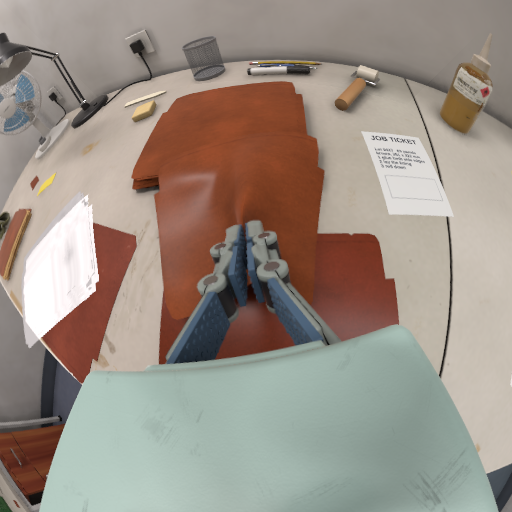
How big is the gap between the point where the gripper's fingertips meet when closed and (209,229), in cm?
9.2

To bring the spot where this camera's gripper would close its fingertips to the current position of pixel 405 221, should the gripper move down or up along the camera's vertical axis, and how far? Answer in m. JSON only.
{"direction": "up", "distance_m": 0.033}

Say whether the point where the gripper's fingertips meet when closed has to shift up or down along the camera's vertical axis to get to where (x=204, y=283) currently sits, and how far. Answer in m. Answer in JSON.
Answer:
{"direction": "down", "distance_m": 0.022}

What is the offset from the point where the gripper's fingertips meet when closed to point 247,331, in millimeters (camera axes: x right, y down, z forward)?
(-1, 80, 37)

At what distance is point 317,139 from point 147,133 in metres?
0.32

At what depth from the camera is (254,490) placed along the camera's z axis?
0.02m

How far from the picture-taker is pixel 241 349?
202 millimetres

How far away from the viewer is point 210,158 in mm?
264

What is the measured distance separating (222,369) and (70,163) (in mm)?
658

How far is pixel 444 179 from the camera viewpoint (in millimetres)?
226

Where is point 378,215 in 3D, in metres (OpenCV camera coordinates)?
(0.140, -0.046, 0.226)

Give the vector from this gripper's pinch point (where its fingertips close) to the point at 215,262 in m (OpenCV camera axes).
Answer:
(-0.020, 0.012, -0.022)

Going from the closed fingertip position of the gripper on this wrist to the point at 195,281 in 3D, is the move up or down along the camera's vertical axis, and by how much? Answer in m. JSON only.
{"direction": "down", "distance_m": 0.034}

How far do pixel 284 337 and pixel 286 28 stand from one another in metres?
0.62

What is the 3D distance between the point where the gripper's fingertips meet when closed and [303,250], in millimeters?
73

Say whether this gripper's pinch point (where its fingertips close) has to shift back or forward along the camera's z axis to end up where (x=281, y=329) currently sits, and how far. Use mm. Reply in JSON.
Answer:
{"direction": "forward", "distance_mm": 33}

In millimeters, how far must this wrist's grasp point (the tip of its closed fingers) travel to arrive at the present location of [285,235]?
60

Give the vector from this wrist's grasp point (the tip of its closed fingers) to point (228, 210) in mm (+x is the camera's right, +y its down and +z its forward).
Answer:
(-23, -42, 68)

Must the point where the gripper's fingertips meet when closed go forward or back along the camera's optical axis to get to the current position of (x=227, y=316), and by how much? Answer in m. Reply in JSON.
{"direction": "back", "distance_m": 0.054}

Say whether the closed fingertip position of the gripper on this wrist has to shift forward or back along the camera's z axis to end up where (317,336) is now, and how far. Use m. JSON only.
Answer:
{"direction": "back", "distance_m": 0.102}
